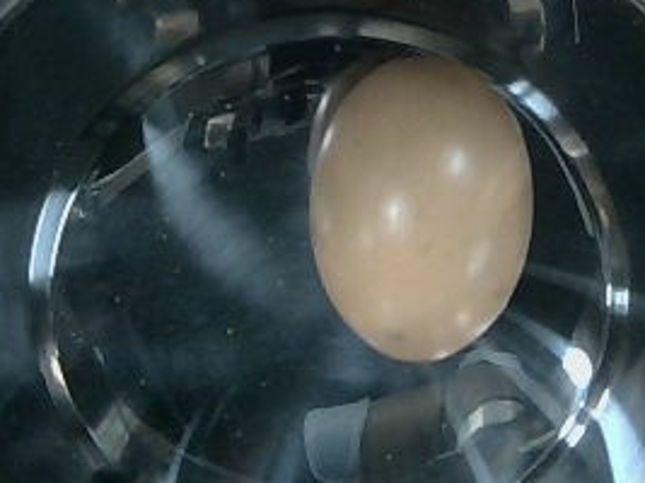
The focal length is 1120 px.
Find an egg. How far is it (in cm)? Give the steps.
Location: (421, 165)
Opposite edges: (421, 56), (421, 361)
Size in pixels = 361 - 56 = 305 px
Physical size ≈ 6.7 cm
Distance from the camera = focal length · physical size / size in pixels = 1120 · 6.7 / 305 = 24.6 cm
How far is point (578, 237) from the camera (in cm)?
25.5
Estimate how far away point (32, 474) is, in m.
0.25
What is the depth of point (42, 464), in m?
0.25
